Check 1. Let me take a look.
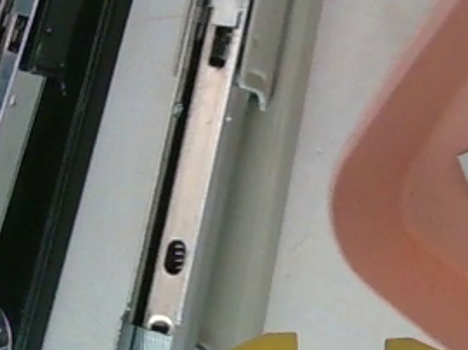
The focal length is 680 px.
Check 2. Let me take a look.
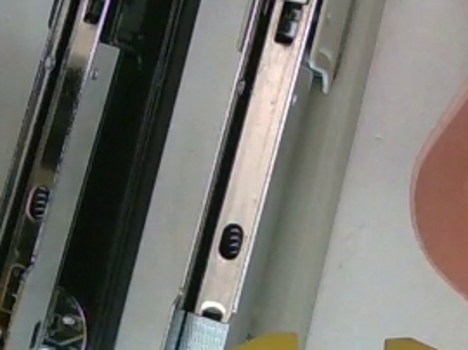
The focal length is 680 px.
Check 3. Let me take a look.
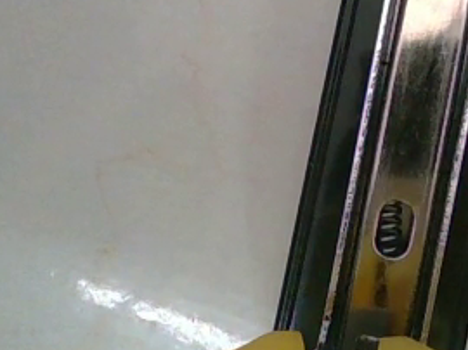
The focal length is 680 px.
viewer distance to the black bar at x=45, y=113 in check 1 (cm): 21.7
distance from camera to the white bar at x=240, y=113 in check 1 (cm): 18.2
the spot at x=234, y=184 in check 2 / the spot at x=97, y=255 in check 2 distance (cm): 5.5
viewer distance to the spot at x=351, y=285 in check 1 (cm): 18.9
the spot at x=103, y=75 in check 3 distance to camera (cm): 14.4
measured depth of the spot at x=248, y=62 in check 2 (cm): 16.9
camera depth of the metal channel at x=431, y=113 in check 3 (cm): 10.3
